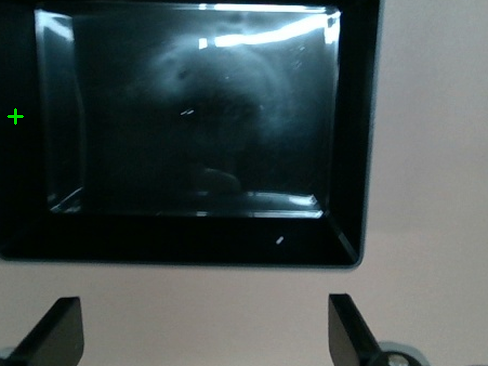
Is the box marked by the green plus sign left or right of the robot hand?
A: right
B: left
B
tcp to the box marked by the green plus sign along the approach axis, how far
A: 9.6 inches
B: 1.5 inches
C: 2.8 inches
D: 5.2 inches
A
